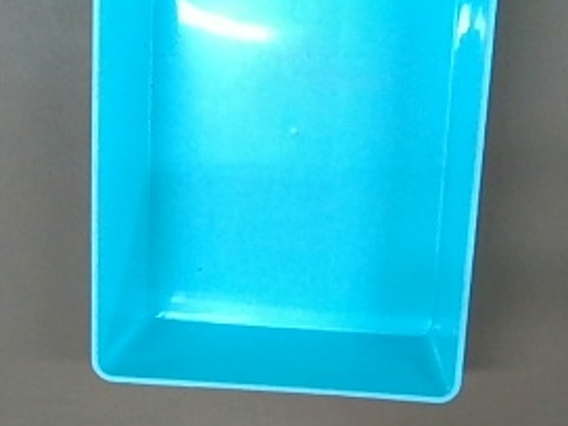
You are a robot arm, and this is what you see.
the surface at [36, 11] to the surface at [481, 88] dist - 0.324m
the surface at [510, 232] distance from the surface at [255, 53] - 0.230m
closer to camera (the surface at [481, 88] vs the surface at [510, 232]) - The surface at [481, 88]
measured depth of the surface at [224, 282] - 0.622m
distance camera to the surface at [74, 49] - 0.596m
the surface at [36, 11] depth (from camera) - 0.593m
